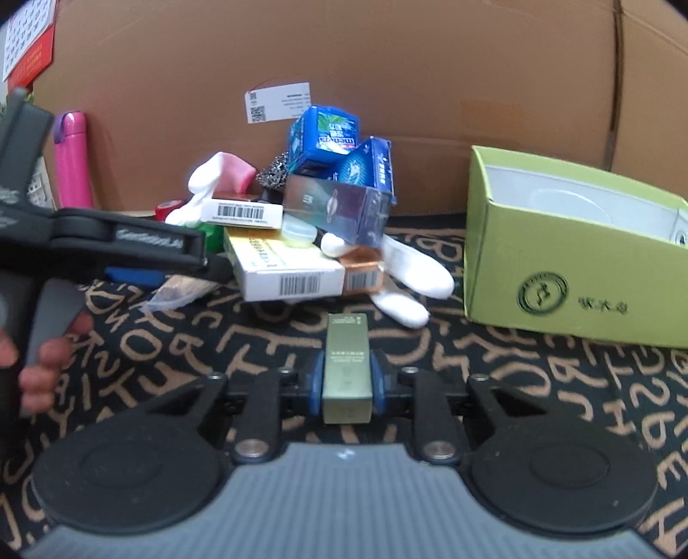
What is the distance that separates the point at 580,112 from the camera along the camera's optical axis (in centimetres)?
24.9

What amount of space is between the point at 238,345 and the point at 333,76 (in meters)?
0.279

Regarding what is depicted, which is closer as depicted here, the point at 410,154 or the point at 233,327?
the point at 233,327

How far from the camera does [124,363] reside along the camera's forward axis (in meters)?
0.175

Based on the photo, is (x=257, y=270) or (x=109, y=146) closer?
(x=257, y=270)

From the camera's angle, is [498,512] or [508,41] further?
[508,41]

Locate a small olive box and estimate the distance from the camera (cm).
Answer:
(346, 366), 12.4 cm

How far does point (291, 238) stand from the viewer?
0.794 feet

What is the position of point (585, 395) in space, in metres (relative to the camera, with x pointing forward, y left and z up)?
(0.143, -0.144, -0.070)

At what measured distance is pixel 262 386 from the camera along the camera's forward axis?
8.5 cm

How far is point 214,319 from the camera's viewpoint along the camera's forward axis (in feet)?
0.706

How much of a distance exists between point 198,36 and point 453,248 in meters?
0.388

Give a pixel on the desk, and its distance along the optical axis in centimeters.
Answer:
[537, 379], 15.9 centimeters

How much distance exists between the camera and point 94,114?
35.3cm

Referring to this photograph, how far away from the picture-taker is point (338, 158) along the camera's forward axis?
0.274 meters

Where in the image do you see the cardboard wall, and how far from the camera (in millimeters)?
[344,52], 273 millimeters

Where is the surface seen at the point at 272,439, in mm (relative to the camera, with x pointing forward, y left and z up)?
(60, 15, -34)

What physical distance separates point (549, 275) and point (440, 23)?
26.6 centimetres

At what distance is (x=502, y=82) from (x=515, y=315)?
0.798 ft

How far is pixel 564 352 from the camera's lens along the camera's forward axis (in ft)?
0.572
